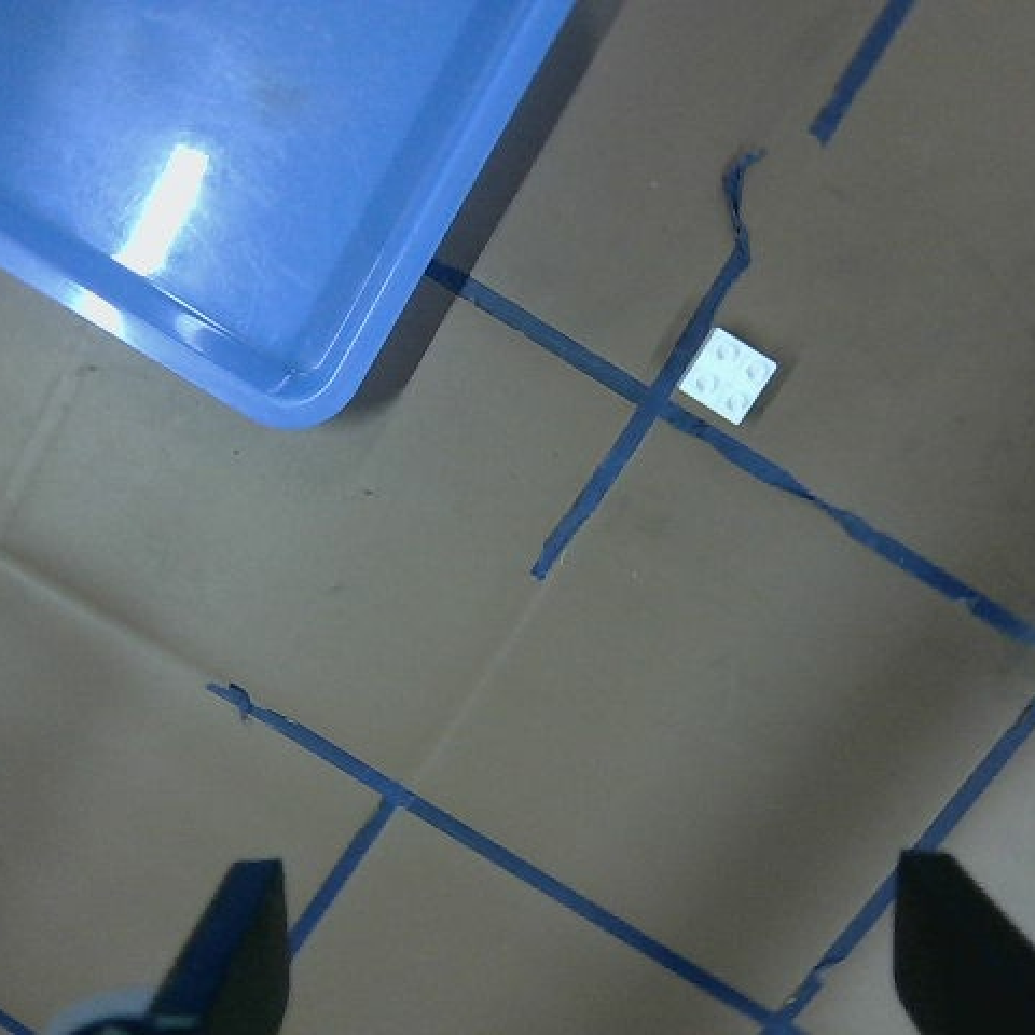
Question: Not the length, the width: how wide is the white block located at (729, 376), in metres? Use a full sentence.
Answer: The span of the white block located at (729, 376) from edge to edge is 0.033m.

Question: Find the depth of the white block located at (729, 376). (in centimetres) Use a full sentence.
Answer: The range from the camera to the white block located at (729, 376) is 44.9cm.

